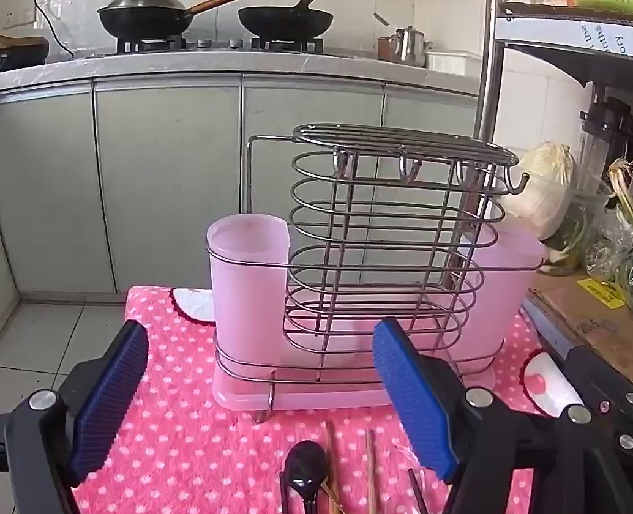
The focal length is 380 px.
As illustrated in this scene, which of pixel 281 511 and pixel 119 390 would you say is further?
pixel 281 511

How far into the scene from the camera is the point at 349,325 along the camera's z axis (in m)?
0.39

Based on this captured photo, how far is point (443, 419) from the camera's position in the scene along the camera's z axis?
0.08m

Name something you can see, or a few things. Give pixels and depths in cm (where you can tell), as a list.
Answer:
- pink dotted cloth [199, 472]: 25.6 cm
- wire utensil rack [379, 240]
- black spoon [307, 496]: 24.5 cm

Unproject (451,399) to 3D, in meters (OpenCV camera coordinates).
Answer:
(0.033, 0.034, 0.081)

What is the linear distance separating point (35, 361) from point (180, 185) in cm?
68.1

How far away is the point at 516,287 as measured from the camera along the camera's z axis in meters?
0.28

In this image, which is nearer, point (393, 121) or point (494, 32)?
point (494, 32)

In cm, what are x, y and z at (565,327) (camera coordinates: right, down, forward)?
(34.4, 10.2, 43.0)

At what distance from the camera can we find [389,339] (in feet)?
0.36

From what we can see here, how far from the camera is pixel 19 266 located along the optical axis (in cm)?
94.6

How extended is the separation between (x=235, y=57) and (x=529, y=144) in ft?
2.77

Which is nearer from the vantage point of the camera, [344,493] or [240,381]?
[344,493]

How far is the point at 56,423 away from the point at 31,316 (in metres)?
1.28

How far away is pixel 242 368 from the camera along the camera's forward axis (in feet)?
0.99

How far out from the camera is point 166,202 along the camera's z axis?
3.219 ft

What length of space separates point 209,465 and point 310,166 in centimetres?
88.5

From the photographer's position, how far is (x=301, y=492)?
24.8cm
